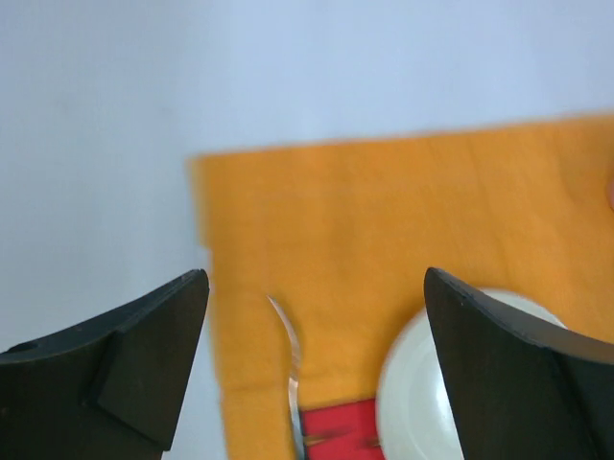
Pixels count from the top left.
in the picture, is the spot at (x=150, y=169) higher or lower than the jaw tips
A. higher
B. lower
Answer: A.
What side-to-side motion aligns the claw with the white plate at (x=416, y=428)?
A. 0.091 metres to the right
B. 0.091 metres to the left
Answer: A.
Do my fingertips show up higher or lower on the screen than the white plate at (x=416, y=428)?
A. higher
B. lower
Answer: A.
